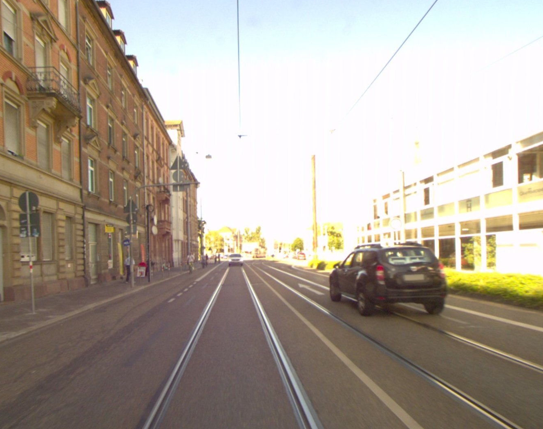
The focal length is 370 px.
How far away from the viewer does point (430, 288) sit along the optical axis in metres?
7.10

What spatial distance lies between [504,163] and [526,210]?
5772 mm

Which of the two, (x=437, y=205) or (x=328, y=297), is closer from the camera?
(x=328, y=297)

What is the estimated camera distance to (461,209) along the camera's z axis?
2161cm

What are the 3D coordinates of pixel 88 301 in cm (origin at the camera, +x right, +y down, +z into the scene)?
(-684, 322, 1286)

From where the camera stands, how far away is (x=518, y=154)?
58.5 feet

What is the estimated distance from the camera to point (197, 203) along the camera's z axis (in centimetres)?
7103

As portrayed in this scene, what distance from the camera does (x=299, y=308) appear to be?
1058 cm

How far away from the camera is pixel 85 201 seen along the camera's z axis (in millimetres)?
18052

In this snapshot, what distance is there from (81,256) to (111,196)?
6.75 m

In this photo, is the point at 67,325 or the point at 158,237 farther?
the point at 158,237

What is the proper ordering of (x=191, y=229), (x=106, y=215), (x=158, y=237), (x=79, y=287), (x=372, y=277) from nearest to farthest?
(x=372, y=277)
(x=79, y=287)
(x=106, y=215)
(x=158, y=237)
(x=191, y=229)

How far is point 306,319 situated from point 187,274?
22962 millimetres

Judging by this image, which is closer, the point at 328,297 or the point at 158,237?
the point at 328,297

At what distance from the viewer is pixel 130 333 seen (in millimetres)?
7659

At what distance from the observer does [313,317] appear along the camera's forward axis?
9133 mm

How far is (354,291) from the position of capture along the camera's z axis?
30.3 feet

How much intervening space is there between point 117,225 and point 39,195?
938cm

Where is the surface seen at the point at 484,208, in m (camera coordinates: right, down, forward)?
(10.27, -0.10, 19.70)

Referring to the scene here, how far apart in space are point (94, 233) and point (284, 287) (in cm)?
1091

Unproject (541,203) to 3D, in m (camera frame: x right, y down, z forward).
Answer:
(10.59, -0.29, 16.25)

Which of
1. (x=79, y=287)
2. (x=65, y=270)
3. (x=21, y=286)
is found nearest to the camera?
(x=21, y=286)

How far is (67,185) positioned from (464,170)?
66.9 feet
